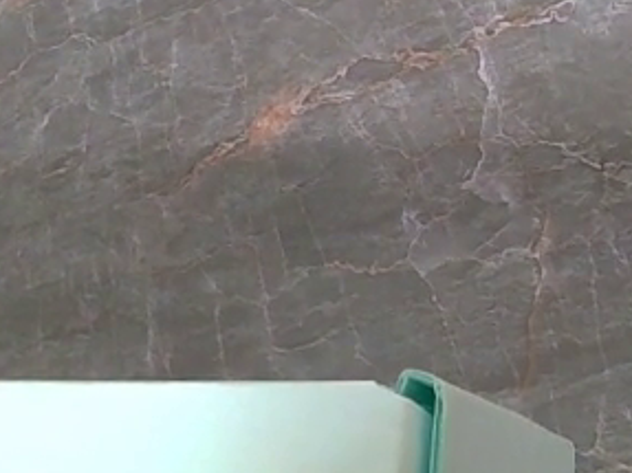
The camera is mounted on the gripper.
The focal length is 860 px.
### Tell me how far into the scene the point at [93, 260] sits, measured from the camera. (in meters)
Its depth is about 0.257 m.

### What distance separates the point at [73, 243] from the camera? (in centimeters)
The point at [73, 243] sits about 26.2 cm away.

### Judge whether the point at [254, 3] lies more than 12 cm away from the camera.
yes

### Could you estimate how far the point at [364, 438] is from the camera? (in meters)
Roughly 0.102 m.

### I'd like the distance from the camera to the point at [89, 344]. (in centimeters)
Close to 24.9 cm.

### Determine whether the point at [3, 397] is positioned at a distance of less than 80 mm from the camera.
no

